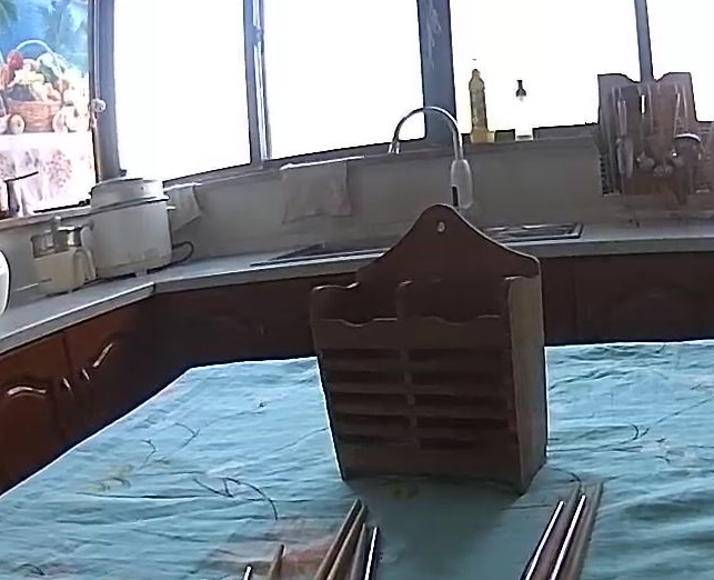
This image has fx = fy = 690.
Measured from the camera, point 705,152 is 62.4 in away.
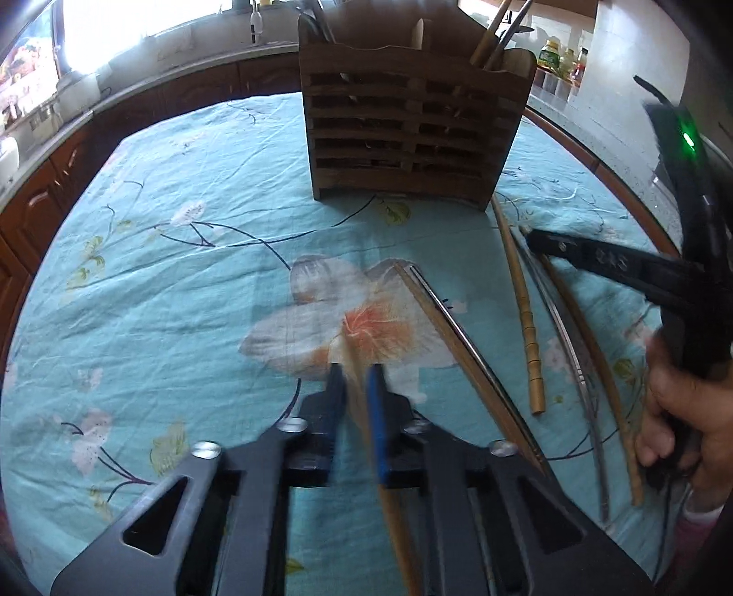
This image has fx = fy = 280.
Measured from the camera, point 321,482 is 2.4 in away.
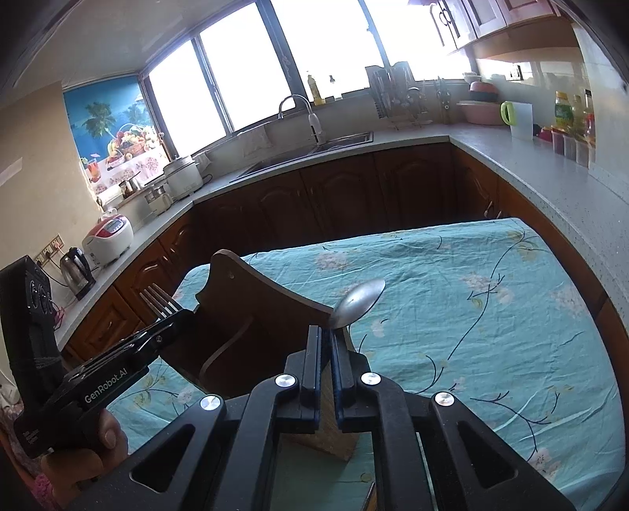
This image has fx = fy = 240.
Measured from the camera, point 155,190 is 54.1 in away.
